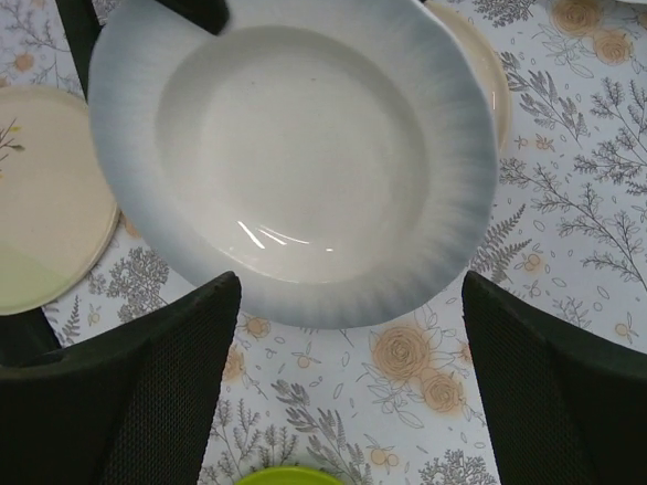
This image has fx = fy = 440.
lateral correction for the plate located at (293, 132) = Left
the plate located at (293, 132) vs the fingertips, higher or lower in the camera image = Higher
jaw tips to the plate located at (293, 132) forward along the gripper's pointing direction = 4 in
